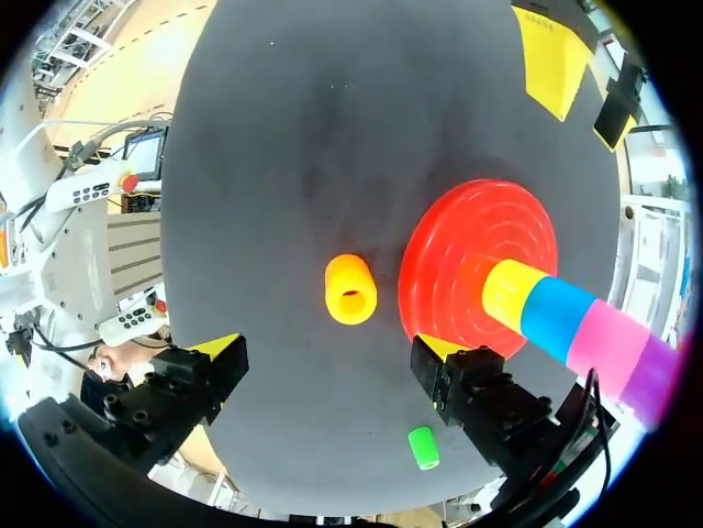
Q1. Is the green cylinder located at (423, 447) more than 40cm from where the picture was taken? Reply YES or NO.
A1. NO

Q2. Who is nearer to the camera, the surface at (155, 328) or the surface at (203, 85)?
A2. Should be the surface at (203, 85).

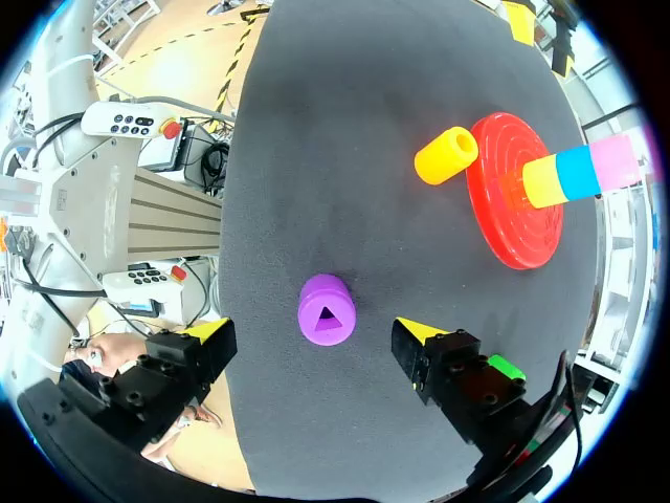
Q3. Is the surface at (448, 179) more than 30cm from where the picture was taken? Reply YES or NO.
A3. NO

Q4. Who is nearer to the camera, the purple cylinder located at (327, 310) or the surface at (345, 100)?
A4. Should be the purple cylinder located at (327, 310).

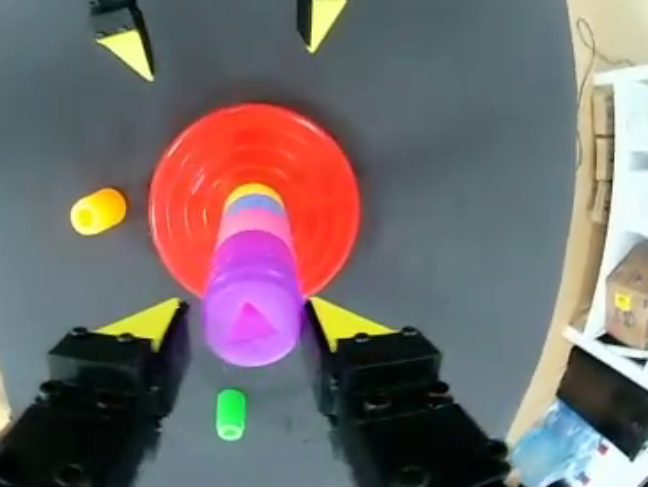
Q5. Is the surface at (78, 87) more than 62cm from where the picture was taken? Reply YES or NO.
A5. NO

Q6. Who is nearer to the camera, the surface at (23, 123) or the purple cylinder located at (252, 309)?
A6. Should be the purple cylinder located at (252, 309).

